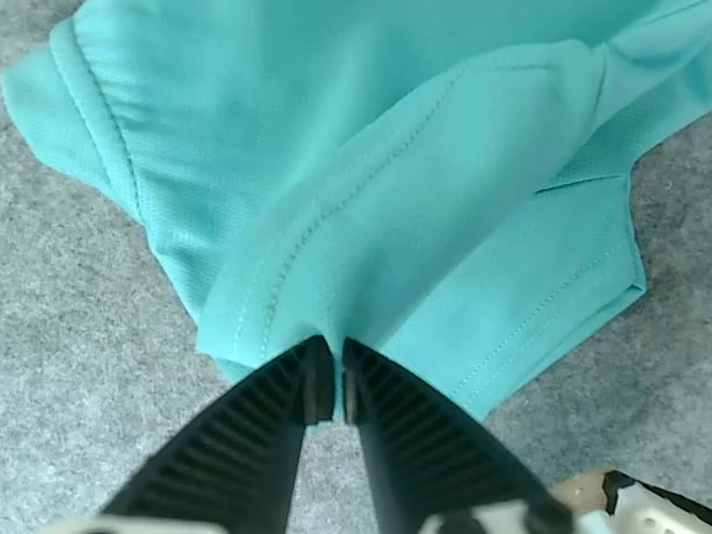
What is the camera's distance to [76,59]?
18.3 cm

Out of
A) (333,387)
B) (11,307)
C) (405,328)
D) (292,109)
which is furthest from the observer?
(11,307)

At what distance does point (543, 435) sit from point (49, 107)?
22.7cm

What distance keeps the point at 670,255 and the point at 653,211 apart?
0.019 m

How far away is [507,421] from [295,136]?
14.7cm

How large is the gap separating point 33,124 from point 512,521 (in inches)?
7.51

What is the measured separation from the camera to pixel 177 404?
0.242 m

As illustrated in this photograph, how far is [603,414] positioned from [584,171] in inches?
4.14

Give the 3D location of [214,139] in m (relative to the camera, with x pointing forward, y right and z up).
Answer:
(0.191, -0.049, 0.044)

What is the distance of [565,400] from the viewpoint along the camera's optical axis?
0.760 feet

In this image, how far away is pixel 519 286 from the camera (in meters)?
0.211

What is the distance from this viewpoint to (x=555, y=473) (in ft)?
0.793

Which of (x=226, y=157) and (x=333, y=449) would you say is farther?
(x=333, y=449)

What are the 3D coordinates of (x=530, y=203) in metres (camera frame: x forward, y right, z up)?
(0.200, 0.064, 0.023)

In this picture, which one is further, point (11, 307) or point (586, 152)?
point (11, 307)

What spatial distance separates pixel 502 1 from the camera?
17.6 cm

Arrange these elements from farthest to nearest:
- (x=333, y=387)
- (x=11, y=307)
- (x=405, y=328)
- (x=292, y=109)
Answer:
(x=11, y=307), (x=405, y=328), (x=292, y=109), (x=333, y=387)

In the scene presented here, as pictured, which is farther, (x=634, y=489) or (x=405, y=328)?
(x=634, y=489)

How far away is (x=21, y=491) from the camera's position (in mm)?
263

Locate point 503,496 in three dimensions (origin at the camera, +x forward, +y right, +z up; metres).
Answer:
(0.082, 0.022, -0.034)

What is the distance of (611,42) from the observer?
17.2cm

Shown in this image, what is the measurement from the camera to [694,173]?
0.650 feet

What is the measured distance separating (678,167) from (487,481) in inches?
6.40
